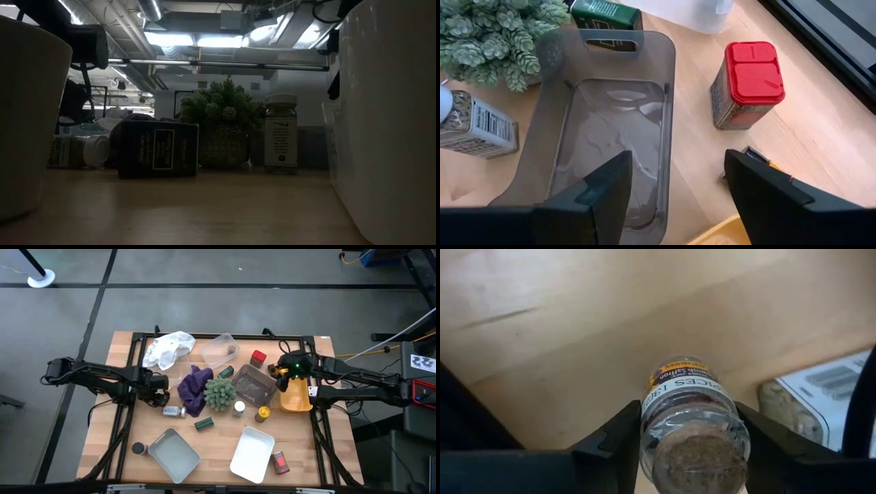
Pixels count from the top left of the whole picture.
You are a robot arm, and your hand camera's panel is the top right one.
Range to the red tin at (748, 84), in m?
The red tin at (748, 84) sits about 0.199 m away.
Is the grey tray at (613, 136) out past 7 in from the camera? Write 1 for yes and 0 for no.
1
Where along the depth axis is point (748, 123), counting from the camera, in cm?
About 25.0 cm from the camera.
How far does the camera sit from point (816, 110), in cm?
Somewhere near 27.8 cm.
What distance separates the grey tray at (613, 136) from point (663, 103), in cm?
Best guess: 7.6 cm.
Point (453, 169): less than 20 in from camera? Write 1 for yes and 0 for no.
1
